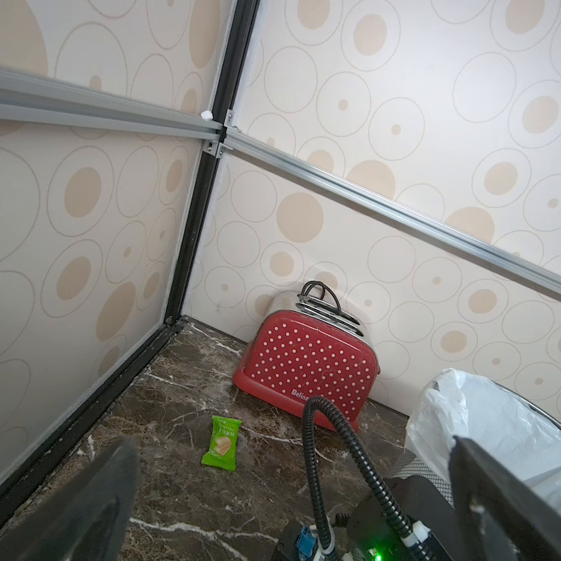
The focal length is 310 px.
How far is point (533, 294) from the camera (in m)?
0.684
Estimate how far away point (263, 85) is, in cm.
61.4
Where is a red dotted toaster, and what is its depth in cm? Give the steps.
Position in the image: (310, 355)
Edges: (260, 326), (374, 380)
Size in the image = √((374 − 260)² + (380 − 326)²) = 126 px
Physical size ≈ 24.1 cm
Distance from the camera = focal length × physical size / size in the image = 310 × 24.1 / 126 = 59.3 cm
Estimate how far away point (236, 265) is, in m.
0.760
